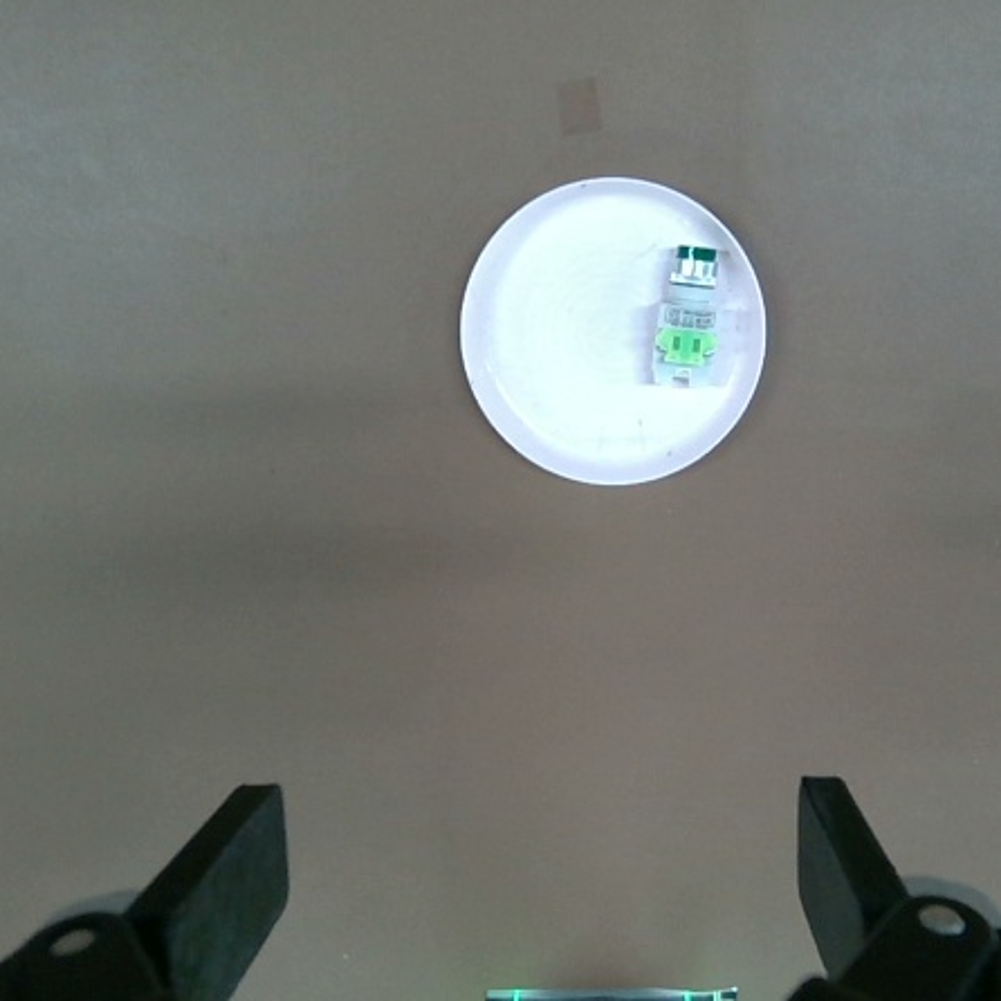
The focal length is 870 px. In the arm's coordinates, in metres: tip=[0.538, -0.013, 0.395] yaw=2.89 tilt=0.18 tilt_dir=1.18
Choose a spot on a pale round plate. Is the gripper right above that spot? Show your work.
Pale round plate: pixel (566, 281)
Spot straight below the gripper: (601, 402)
Offset right in the picture ≈ -0.019 m
Offset up in the picture ≈ 0.075 m
Picture right, in the arm's axes = (cos(yaw), sin(yaw)) = (cos(2.89), sin(2.89)) = (-0.969, 0.249)
Picture up, in the arm's axes = (-sin(yaw), cos(yaw)) = (-0.249, -0.969)
Move = offset right * picture right + offset up * picture up = -0.019 * (-0.969, 0.249) + 0.075 * (-0.249, -0.969) = (0.000, -0.077) m
Goal = tip + move = (0.538, -0.013) + (0.000, -0.077) = (0.538, -0.090) m
Distance to move = sqrt(0.000^2 + (-0.077)^2) = 0.077 m
Lined up (within 0.02 m)? 0.077 >= 0.02, so no
